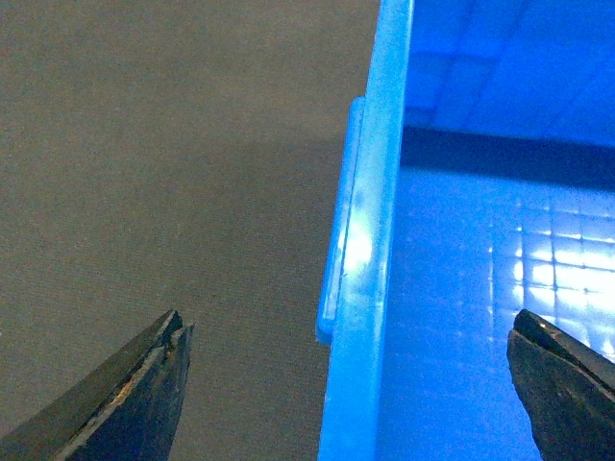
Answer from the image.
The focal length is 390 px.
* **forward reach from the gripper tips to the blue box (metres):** 0.20
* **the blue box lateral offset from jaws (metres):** right by 0.12
